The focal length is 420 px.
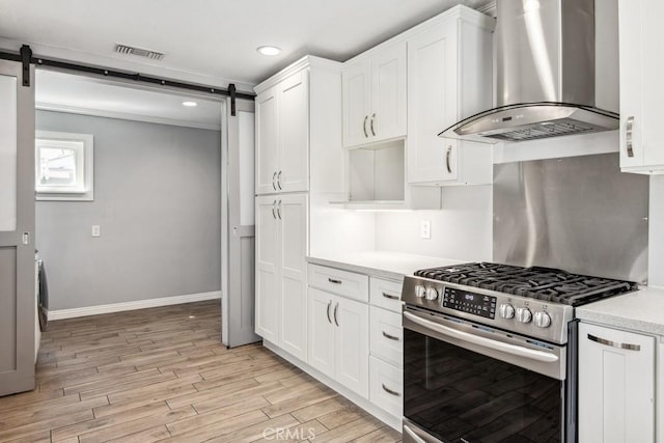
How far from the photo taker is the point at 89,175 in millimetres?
4852

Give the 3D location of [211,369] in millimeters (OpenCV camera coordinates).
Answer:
(-935, 1148, 3279)

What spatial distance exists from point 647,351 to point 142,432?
7.99 feet

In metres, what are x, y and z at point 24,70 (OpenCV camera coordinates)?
(-2.06, -1.01, 2.83)

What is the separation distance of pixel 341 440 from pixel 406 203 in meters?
1.38

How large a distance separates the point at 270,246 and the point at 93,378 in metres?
1.62

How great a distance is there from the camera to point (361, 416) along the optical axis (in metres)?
2.53

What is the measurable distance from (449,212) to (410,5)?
125cm

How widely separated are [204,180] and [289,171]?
9.29ft

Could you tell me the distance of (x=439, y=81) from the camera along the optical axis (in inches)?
91.7

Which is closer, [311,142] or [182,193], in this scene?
[311,142]

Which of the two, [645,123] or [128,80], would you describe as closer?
[645,123]

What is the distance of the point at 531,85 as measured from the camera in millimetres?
1917

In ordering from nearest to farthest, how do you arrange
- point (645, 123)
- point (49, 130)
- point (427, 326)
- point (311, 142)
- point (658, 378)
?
1. point (658, 378)
2. point (645, 123)
3. point (427, 326)
4. point (311, 142)
5. point (49, 130)

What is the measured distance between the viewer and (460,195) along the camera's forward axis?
2658mm

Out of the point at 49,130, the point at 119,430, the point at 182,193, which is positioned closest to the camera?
the point at 119,430

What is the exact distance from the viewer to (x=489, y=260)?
2475mm

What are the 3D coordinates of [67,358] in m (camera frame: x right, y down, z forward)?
(-2.20, 1.14, 3.53)

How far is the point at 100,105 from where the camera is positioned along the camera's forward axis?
4656mm

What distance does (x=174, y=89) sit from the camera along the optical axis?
11.4 ft

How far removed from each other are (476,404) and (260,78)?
3047 millimetres

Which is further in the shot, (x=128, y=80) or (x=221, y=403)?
(x=128, y=80)

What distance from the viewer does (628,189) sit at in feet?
6.23
